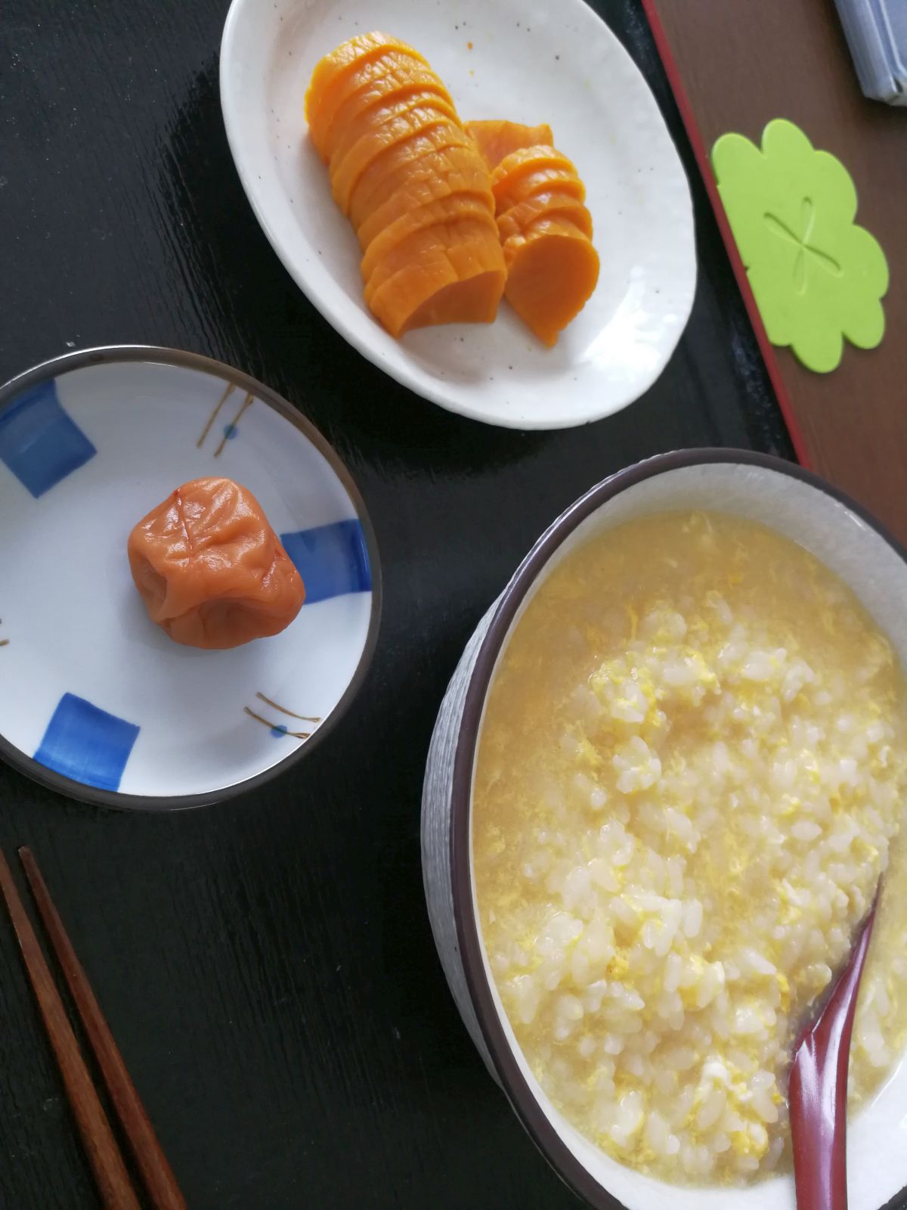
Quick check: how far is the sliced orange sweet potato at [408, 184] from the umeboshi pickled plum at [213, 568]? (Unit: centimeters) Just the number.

10.2

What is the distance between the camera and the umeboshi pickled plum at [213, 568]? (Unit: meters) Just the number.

0.274

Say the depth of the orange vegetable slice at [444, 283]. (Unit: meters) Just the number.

0.311

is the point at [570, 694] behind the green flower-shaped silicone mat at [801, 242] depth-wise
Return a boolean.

false

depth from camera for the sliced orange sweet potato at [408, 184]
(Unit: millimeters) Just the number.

310

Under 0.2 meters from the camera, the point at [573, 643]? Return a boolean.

false

